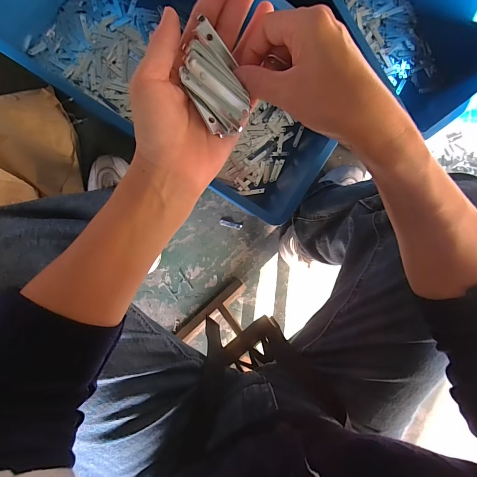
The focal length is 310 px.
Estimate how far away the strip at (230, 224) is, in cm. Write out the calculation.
Edges: (219, 222), (242, 226)
Physical size ≈ 5.5 cm
Size in the image = √((242 − 219)² + (226 − 222)²) = 23 px
Distance from the camera = focal length × physical size ÷ size in the image = 310 × 5.5 ÷ 23 = 74.1 cm
